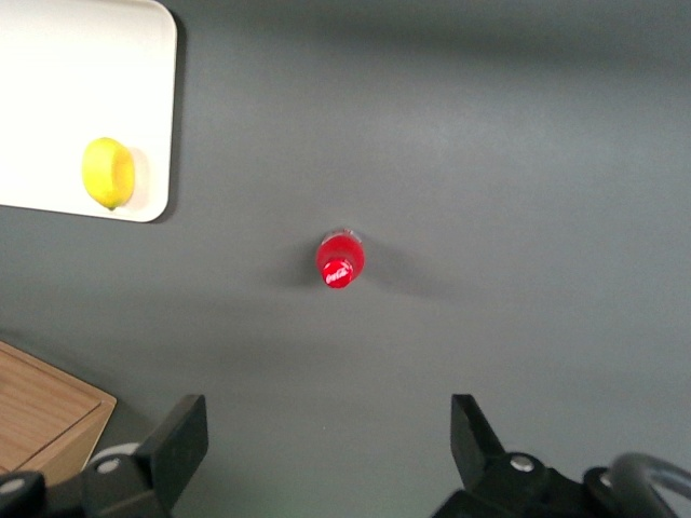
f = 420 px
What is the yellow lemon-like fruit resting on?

The white tray

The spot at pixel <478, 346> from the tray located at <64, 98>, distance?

620 millimeters

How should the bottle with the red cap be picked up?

Grip it gently and keep it upright

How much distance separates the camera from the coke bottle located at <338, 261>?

382 millimeters

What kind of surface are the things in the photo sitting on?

They are on a plain, smooth grey surface.

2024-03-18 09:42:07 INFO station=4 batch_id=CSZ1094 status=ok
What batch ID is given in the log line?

CSZ1094

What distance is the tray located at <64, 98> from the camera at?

510 millimeters

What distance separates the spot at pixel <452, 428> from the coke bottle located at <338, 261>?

255 millimeters

